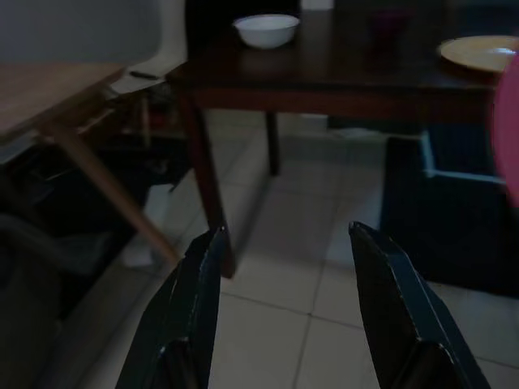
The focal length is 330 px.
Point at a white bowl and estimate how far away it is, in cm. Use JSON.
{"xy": [263, 32], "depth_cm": 73.2}
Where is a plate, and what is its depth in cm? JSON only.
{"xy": [469, 54], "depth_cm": 57.3}
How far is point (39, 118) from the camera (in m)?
0.535
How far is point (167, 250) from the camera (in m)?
0.884
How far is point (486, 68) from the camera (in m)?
0.518
